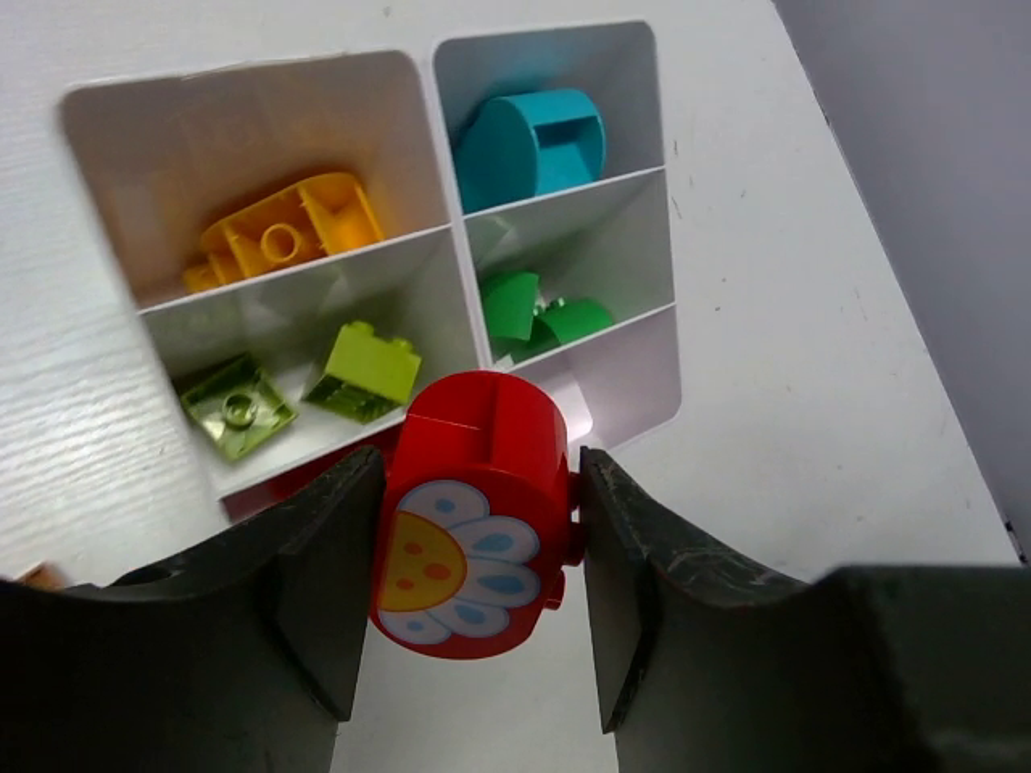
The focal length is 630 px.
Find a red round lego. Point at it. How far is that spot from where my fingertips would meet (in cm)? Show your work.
Where the fingertips would meet: at (480, 463), depth ≈ 14.9 cm
Red round lego: at (477, 506), depth ≈ 11.9 cm
Forward = object depth - fingertip depth = 11.9 - 14.9 = -3.0 cm
Right of the fingertips ≈ 0.0 cm
Down from the fingertips ≈ 0.5 cm
Total distance = √(forward² + right² + down²) = √((-3.0)² + 0.0² + 0.5²) = 3.0 cm
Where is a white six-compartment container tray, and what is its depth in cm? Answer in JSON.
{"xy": [169, 148], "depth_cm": 17.4}
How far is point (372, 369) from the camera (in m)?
0.23
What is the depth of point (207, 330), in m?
0.20
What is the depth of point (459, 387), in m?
0.14
